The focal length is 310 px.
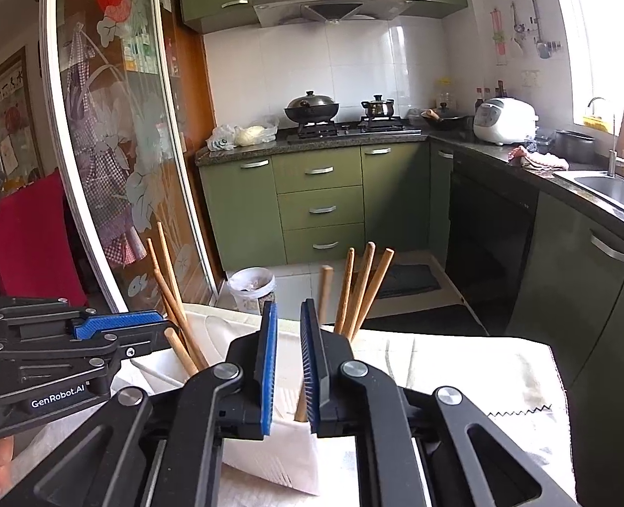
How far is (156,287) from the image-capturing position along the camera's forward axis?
1042mm

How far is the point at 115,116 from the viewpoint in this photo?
2.599ft

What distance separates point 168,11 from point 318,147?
117.1cm

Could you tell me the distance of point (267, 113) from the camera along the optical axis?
1902mm

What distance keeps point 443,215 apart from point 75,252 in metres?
1.804

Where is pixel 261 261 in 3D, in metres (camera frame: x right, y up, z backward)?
(-0.304, -0.052, -1.836)

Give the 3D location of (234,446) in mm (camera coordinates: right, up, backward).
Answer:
(-53, -143, -188)

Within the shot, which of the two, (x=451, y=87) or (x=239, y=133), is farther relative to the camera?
(x=451, y=87)

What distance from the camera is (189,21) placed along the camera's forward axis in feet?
4.191

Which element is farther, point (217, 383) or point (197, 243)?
point (197, 243)

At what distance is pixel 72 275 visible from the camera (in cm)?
95.6

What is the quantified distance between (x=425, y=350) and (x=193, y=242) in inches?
54.21

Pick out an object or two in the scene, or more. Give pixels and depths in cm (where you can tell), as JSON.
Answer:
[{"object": "basket", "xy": [280, 456], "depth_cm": 16.5}, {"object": "red chair", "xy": [33, 247], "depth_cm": 70.2}, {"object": "chopstick", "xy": [326, 291]}]

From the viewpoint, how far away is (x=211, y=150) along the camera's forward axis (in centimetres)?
167.0

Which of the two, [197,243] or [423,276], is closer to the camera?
[197,243]

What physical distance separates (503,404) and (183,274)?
1.336m

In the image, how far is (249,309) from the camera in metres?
1.490

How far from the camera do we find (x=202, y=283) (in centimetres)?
154.7
